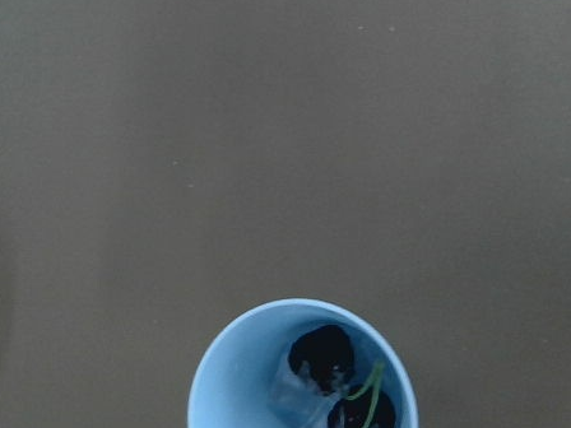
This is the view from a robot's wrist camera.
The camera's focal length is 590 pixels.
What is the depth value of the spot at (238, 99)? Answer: 31.1 centimetres.
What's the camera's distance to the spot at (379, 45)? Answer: 29.7 centimetres.
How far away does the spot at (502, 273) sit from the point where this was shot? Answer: 26.5 centimetres.
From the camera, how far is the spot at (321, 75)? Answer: 30.2 centimetres.
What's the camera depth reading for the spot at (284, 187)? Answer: 29.7 centimetres.
